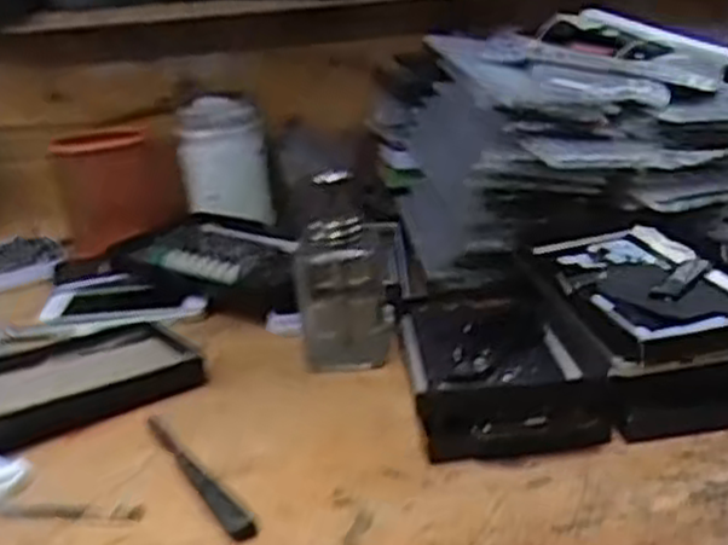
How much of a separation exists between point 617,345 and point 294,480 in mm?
187

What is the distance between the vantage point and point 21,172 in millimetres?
795

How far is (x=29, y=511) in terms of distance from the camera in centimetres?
47.6

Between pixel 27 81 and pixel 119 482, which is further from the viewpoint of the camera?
pixel 27 81

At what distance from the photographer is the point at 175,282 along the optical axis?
69.5cm

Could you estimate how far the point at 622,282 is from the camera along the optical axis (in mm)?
548

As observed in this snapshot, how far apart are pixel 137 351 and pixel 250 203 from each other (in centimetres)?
20.1

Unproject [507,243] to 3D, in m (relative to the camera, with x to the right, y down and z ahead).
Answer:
(0.098, -0.020, 0.623)

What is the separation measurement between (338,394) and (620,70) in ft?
0.927

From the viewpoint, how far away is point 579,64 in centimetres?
61.5

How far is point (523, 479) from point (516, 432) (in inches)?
0.95

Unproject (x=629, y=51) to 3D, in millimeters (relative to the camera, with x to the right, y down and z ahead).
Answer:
(181, -151, 631)

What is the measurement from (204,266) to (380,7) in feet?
0.860

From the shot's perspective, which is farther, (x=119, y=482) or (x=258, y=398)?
(x=258, y=398)

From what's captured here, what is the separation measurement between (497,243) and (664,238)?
0.110 metres

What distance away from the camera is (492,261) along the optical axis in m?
0.633

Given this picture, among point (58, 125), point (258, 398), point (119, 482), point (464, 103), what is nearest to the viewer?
point (119, 482)

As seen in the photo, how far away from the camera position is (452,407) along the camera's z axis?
18.51 inches

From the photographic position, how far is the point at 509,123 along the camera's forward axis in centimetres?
59.7

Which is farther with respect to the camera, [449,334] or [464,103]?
[464,103]

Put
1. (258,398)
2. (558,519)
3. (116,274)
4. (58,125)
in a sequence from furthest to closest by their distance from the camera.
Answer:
1. (58,125)
2. (116,274)
3. (258,398)
4. (558,519)

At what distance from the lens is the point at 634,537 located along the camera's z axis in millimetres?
410

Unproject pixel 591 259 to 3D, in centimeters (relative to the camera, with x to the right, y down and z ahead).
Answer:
(14.7, -0.9, 58.7)
